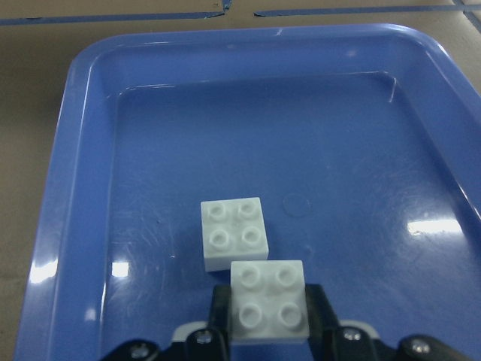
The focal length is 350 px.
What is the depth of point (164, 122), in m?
0.243
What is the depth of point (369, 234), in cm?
20.0
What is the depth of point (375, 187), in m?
0.219
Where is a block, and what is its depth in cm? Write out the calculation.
Position in the image: (233, 222)
Edge pixels: (202, 236), (264, 231)
Apparent size = sqrt((264 - 202)**2 + (236 - 231)**2) = 62 px
Real size ~ 3.1 cm
Depth = focal length * real size / apparent size = 350 * 3.1 / 62 = 17.5 cm
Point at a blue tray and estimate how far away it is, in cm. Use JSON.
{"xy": [348, 125], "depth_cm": 24.9}
